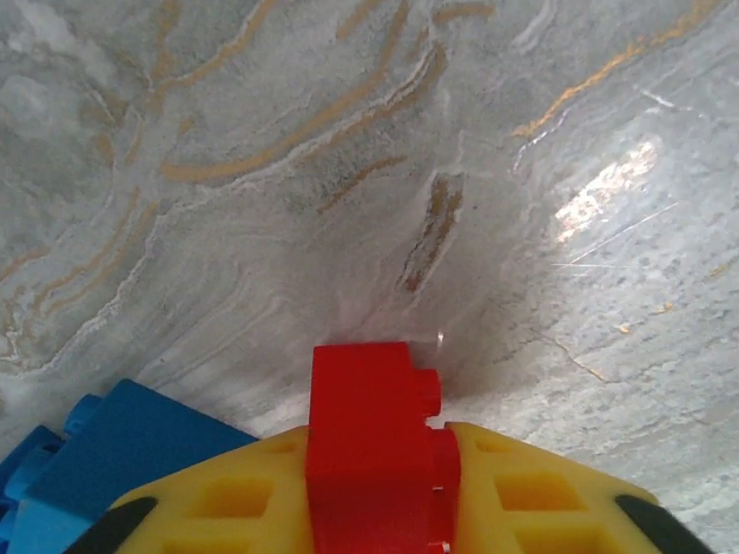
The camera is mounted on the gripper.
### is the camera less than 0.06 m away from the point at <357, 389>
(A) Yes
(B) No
B

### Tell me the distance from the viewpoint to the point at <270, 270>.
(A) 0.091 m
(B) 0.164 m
A

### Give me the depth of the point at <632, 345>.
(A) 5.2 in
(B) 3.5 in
B

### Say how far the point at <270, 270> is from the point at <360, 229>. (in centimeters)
2.0 cm

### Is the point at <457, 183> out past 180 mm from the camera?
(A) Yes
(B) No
B

